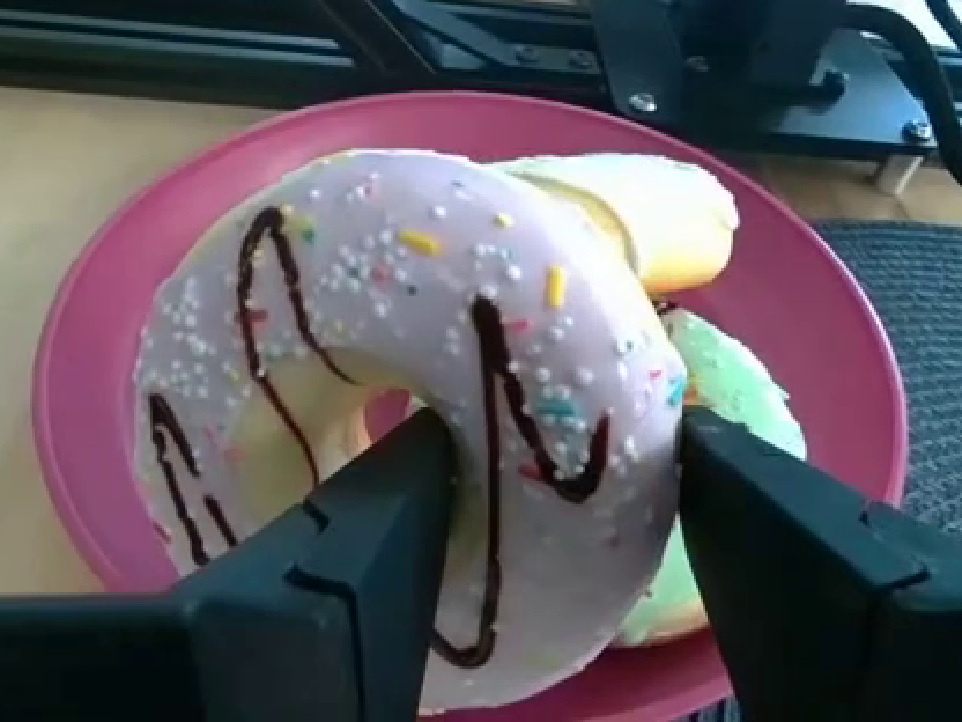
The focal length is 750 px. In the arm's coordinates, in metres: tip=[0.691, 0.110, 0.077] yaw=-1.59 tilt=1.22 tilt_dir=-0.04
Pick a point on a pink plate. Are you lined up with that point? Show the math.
Pink plate: pixel (787, 301)
Spot straight below the gripper: (570, 436)
Gap right in the image ≈ 0.073 m
Gap up in the image ≈ 0.090 m
Image right, in the arm's axes = (cos(yaw), sin(yaw)) = (cos(-1.59), sin(-1.59)) = (-0.019, -1.000)
Image up, in the arm's axes = (-sin(yaw), cos(yaw)) = (1.000, -0.019)
Move = gap right · image right + gap up · image up = 0.073 · (-0.019, -1.000) + 0.090 · (1.000, -0.019) = (0.089, -0.075) m
Target = tip + move = (0.691, 0.110) + (0.089, -0.075) = (0.780, 0.035) m
Distance to move = √(0.089² + (-0.075)²) = 0.116 m
Lined up (within 0.02 m)? 0.116 ≥ 0.02, so no
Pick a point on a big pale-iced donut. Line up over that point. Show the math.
Big pale-iced donut: pixel (401, 274)
Spot straight below the gripper: (570, 436)
Gap right in the image ≈ -0.025 m
Gap up in the image ≈ 0.003 m
Image right, in the arm's axes = (cos(yaw), sin(yaw)) = (cos(-1.59), sin(-1.59)) = (-0.019, -1.000)
Image up, in the arm's axes = (-sin(yaw), cos(yaw)) = (1.000, -0.019)
Move = gap right · image right + gap up · image up = -0.025 · (-0.019, -1.000) + 0.003 · (1.000, -0.019) = (0.003, 0.025) m
Target = tip + move = (0.691, 0.110) + (0.003, 0.025) = (0.694, 0.135) m
Distance to move = √(0.003² + 0.025²) = 0.025 m
Already lined up (within 0.02 m)? 0.025 ≥ 0.02, so no
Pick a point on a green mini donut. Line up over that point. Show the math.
Green mini donut: pixel (734, 387)
Spot straight below the gripper: (570, 436)
Gap right in the image ≈ 0.042 m
Gap up in the image ≈ 0.042 m
Image right, in the arm's axes = (cos(yaw), sin(yaw)) = (cos(-1.59), sin(-1.59)) = (-0.019, -1.000)
Image up, in the arm's axes = (-sin(yaw), cos(yaw)) = (1.000, -0.019)
Move = gap right · image right + gap up · image up = 0.042 · (-0.019, -1.000) + 0.042 · (1.000, -0.019) = (0.041, -0.043) m
Target = tip + move = (0.691, 0.110) + (0.041, -0.043) = (0.732, 0.067) m
Distance to move = √(0.041² + (-0.043)²) = 0.059 m
Already lined up (within 0.02 m)? 0.059 ≥ 0.02, so no
